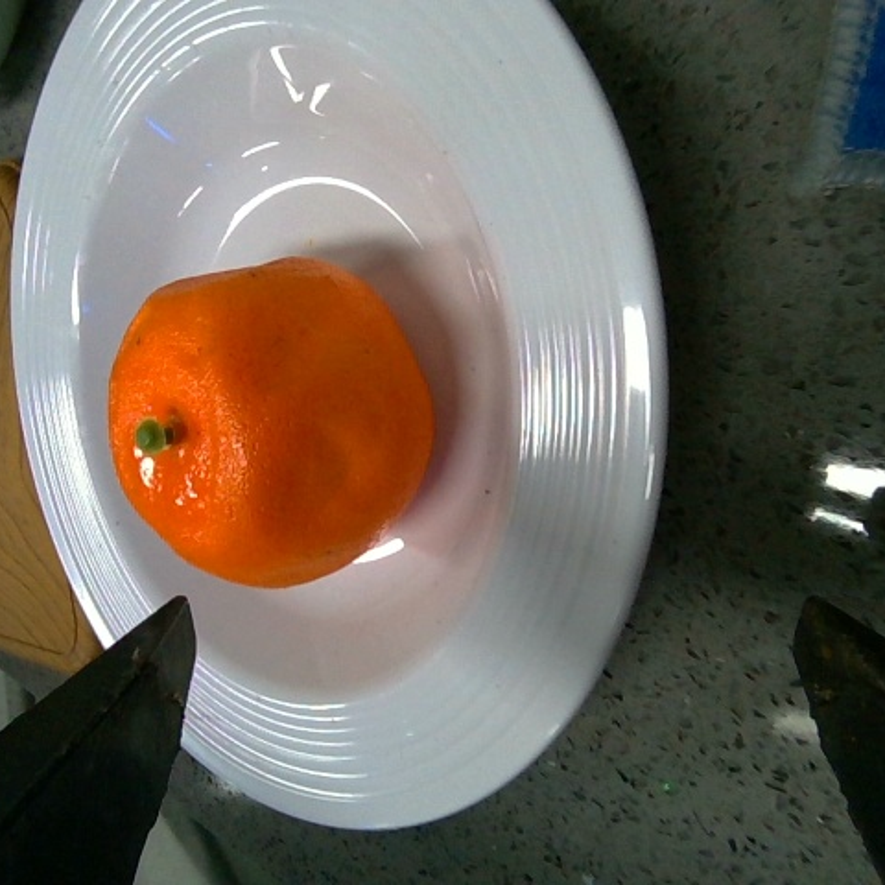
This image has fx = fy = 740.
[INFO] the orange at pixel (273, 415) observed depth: 14 cm
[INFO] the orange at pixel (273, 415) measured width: 7 cm
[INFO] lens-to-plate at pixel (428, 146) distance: 15 cm
